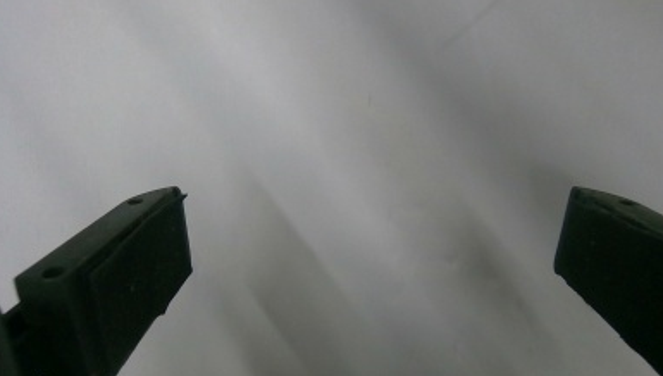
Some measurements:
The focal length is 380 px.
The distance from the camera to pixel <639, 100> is 121 mm.
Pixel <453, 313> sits 120 mm from the camera.
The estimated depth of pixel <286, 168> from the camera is 128 mm.
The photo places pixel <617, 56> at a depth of 123 mm.
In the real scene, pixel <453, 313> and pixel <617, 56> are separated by 102 mm, point to point.
